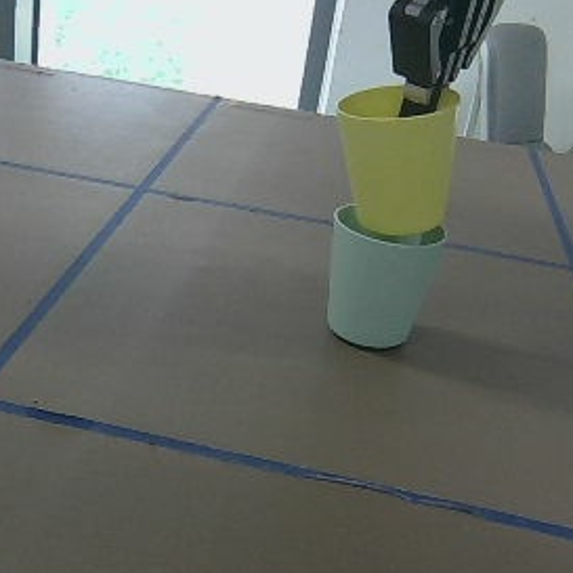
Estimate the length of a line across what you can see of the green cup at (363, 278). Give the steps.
Actual size ≈ 6.6 cm
Edges: (330, 270), (426, 293)
Size in the image = √((426 − 330)² + (293 − 270)²) = 99 px
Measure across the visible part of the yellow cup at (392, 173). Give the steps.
Actual size ≈ 9.7 cm
Edges: (387, 233), (400, 85)
Size in the image = √((400 − 387)² + (233 − 85)²) = 149 px
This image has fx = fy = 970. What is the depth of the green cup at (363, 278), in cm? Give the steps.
Distance = focal length × actual size / size in the image = 970 × 6.6 / 99 = 64.7 cm
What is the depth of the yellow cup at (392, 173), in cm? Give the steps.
Distance = focal length × actual size / size in the image = 970 × 9.7 / 149 = 63.1 cm
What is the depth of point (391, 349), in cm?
67.8
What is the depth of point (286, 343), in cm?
66.9
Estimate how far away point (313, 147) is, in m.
1.090
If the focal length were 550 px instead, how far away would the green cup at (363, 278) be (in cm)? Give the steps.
Distance = focal length × actual size / size in the image = 550 × 6.6 / 99 = 36.7 cm
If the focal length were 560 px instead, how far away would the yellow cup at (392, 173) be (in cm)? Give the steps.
Distance = focal length × actual size / size in the image = 560 × 9.7 / 149 = 36.5 cm
